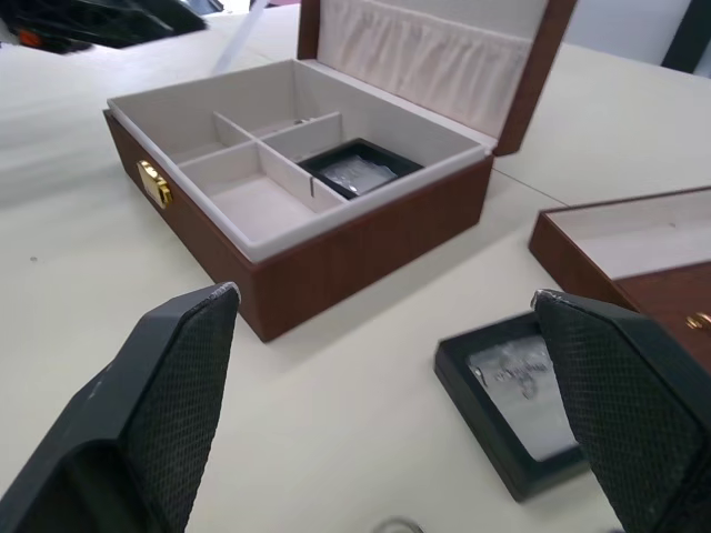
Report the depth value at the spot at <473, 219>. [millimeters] The range from the camera to the spot at <473, 219> is 287 mm.
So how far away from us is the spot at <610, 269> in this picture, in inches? The camera is separated from the spot at <610, 269> by 9.3 in.
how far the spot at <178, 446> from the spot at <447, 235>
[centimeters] The distance separating the spot at <178, 446> and the spot at <447, 235> is roughly 23.1 cm.
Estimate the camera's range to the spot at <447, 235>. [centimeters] The camera is separated from the spot at <447, 235> by 27.6 cm.
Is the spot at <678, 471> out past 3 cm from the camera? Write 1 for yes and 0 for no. 1
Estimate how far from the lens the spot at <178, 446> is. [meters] Seen from the camera, the spot at <178, 446> lies at a depth of 0.068 m.
